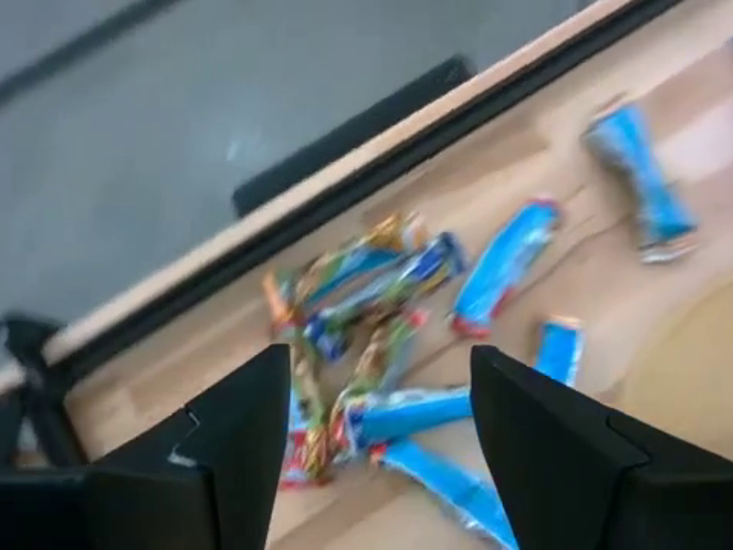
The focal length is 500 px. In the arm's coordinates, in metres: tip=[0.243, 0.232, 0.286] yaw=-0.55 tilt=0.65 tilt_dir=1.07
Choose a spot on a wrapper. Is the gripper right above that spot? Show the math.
Wrapper: at (519, 243)
Going straight down, the gripper lands at: (365, 413)
Offset right in the image ≈ 0.120 m
Offset up in the image ≈ 0.123 m
Image right, in the arm's axes = (cos(yaw), sin(yaw)) = (cos(-0.55), sin(-0.55)) = (0.853, -0.523)
Image up, in the arm's axes = (-sin(yaw), cos(yaw)) = (0.523, 0.853)
Move = offset right * image right + offset up * image up = 0.120 * (0.853, -0.523) + 0.123 * (0.523, 0.853) = (0.167, 0.042) m
New position = tip + move = (0.243, 0.232) + (0.167, 0.042) = (0.410, 0.274) m
Distance to move = sqrt(0.167^2 + 0.042^2) = 0.172 m
Lined up (within 0.02 m)? 0.172 >= 0.02, so no
